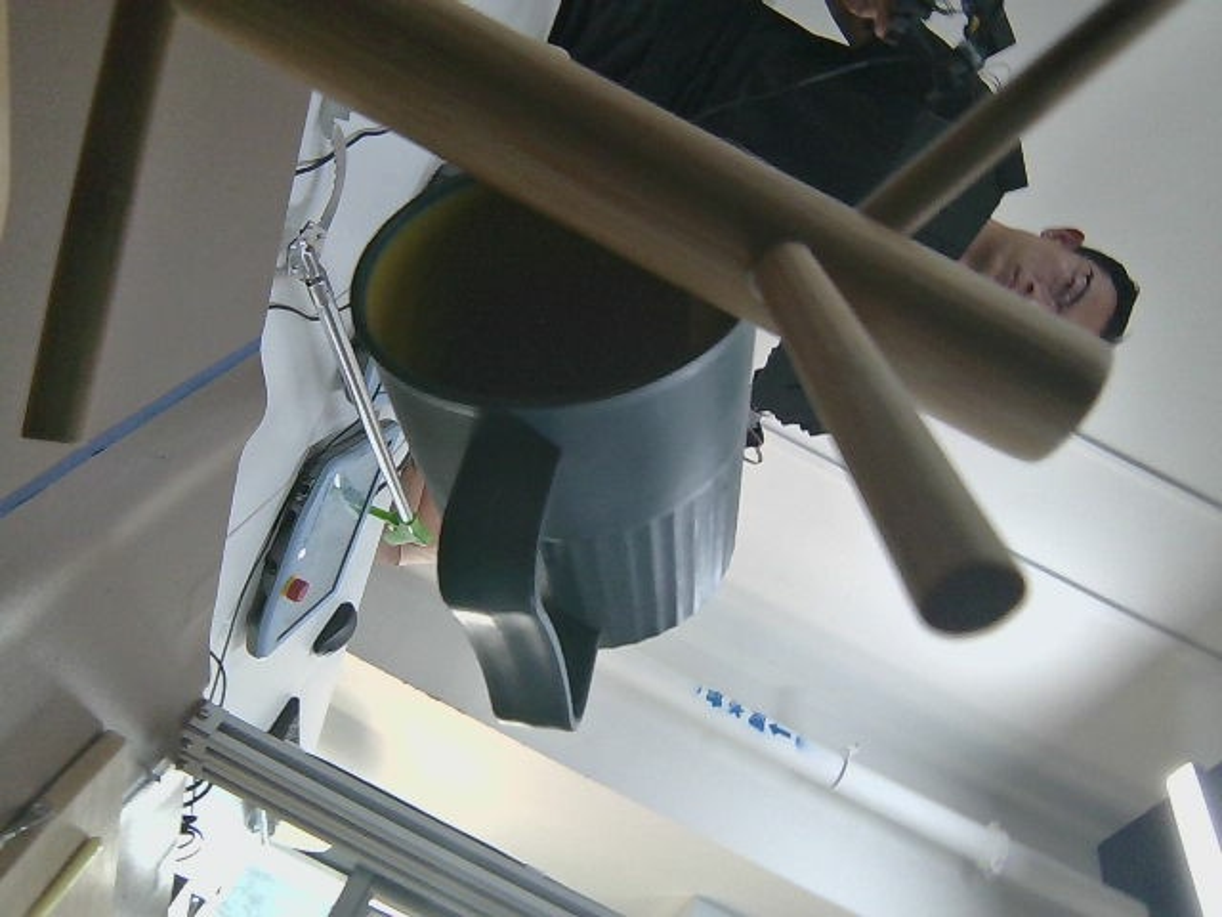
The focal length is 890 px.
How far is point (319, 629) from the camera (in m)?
1.49
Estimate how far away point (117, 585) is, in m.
0.51
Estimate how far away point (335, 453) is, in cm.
105.9
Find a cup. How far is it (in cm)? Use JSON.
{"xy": [608, 530], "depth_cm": 17.6}
